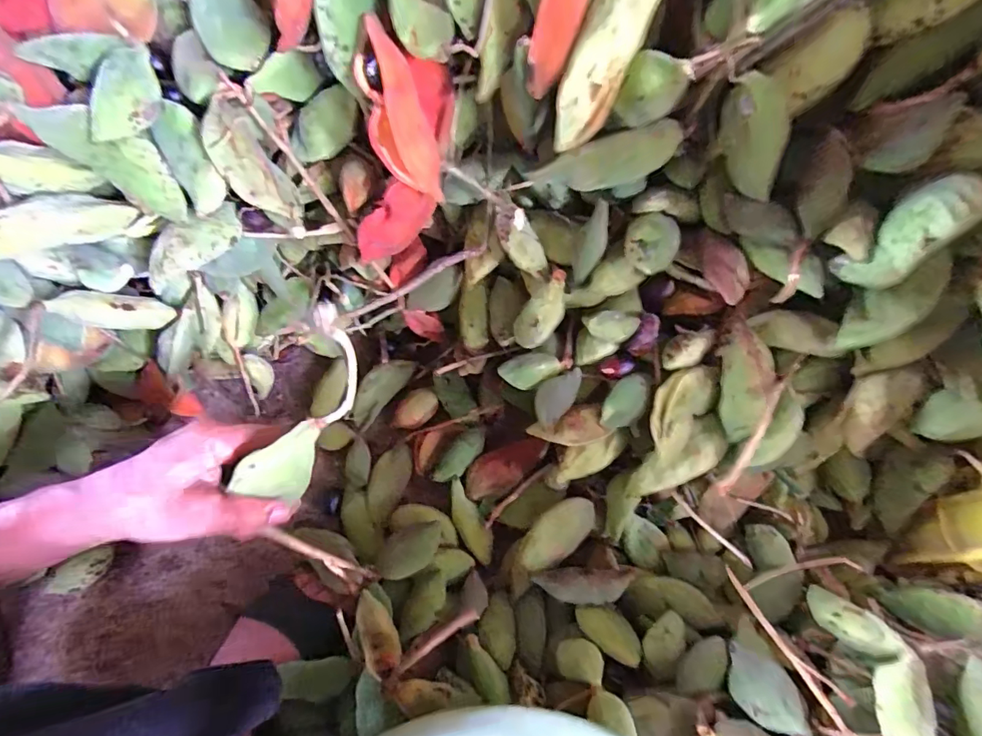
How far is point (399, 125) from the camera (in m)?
0.340
